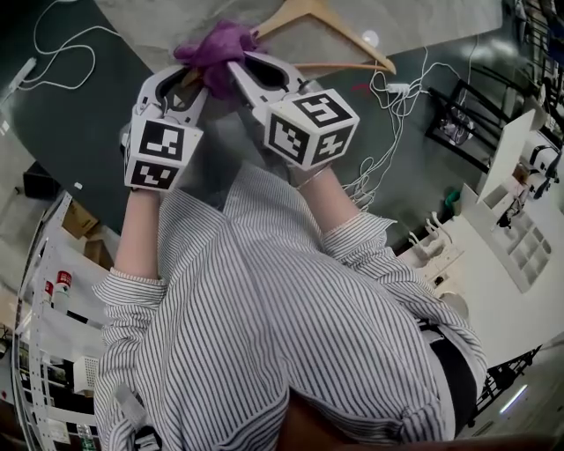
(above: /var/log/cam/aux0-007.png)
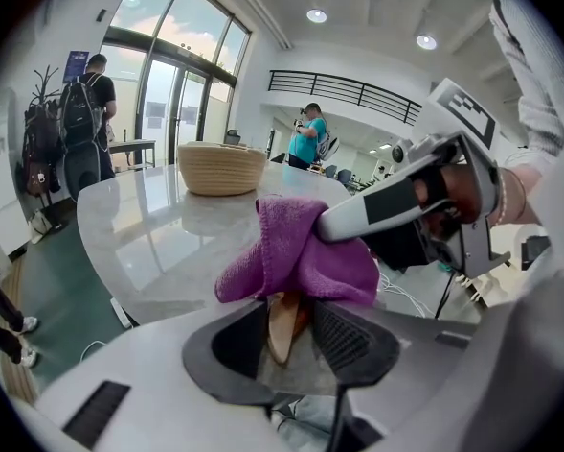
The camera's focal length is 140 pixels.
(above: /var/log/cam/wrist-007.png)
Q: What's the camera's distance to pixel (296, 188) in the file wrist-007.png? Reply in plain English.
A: 48.6 cm or so.
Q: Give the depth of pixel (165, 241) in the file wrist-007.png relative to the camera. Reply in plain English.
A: Looks like 14.5 cm.
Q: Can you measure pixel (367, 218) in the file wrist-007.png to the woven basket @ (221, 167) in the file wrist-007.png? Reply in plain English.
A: Approximately 25.7 cm.
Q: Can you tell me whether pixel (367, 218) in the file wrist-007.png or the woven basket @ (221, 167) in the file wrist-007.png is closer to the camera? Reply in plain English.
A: Pixel (367, 218) in the file wrist-007.png, I think.
